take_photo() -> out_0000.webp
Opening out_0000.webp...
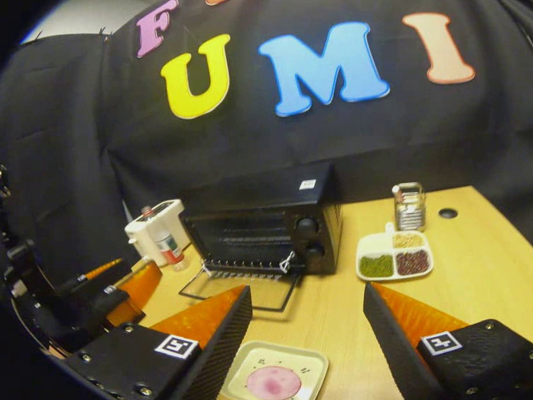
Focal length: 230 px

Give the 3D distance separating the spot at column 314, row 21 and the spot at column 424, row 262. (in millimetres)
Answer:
about 789 mm
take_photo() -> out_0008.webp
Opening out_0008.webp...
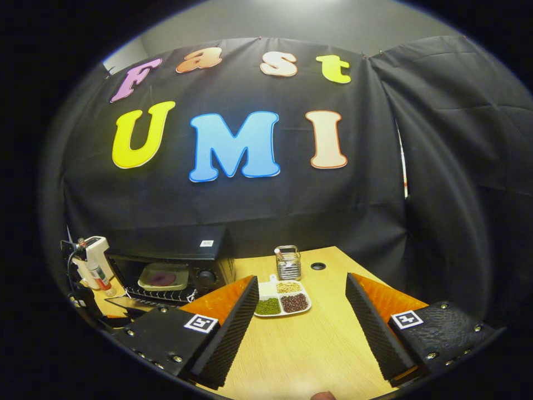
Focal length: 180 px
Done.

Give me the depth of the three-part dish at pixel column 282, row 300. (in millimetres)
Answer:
about 377 mm
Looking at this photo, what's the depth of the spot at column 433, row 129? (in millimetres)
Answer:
about 454 mm
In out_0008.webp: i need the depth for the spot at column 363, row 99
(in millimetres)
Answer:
about 665 mm
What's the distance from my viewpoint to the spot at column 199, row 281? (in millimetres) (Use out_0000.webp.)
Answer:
about 534 mm
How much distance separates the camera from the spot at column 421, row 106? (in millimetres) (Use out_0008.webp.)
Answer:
about 476 mm
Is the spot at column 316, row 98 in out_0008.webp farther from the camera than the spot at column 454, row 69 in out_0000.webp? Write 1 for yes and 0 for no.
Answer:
1
